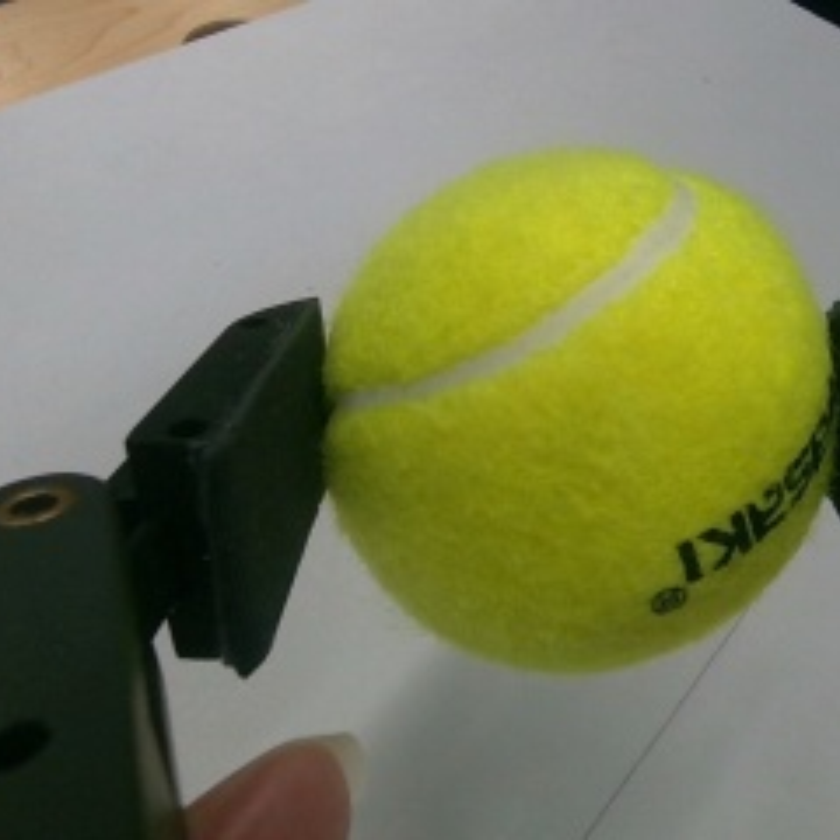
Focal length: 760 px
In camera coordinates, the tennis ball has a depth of 67 millimeters.
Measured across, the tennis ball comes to 53 millimeters.
